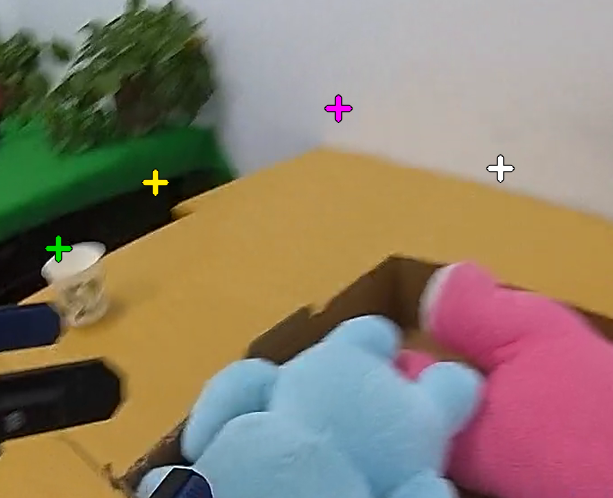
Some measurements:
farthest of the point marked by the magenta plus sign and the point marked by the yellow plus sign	the point marked by the yellow plus sign
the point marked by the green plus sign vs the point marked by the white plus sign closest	the point marked by the white plus sign
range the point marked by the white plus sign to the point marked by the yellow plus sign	79.1 cm
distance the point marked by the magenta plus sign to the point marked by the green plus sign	70.2 cm
